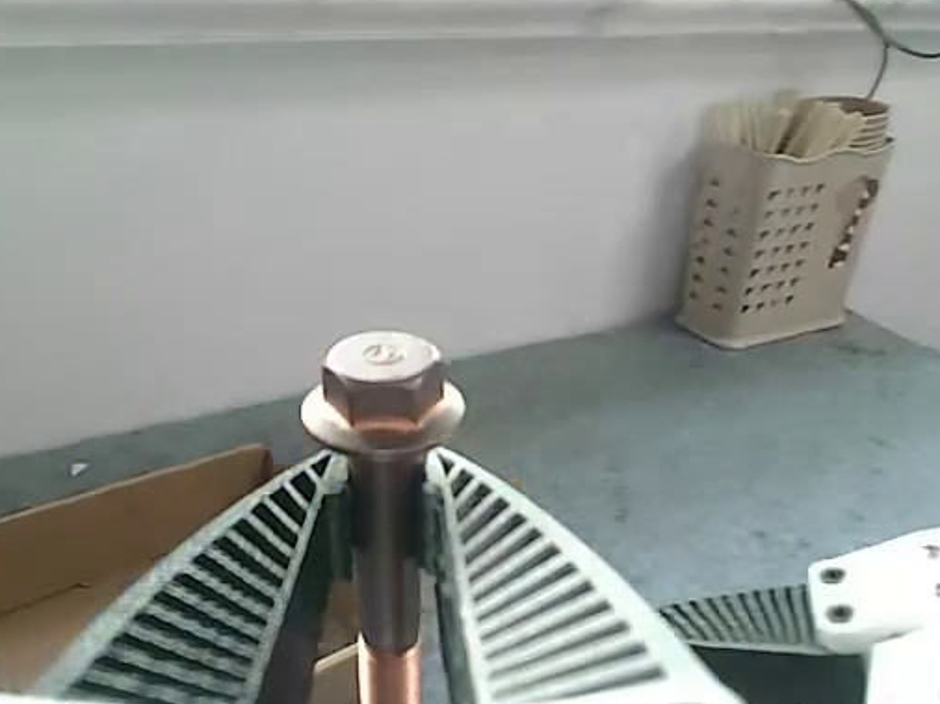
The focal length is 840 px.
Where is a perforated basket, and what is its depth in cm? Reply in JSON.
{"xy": [779, 221], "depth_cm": 63.5}
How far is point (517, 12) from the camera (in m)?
0.523
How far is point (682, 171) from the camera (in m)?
0.671
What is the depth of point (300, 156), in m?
0.520
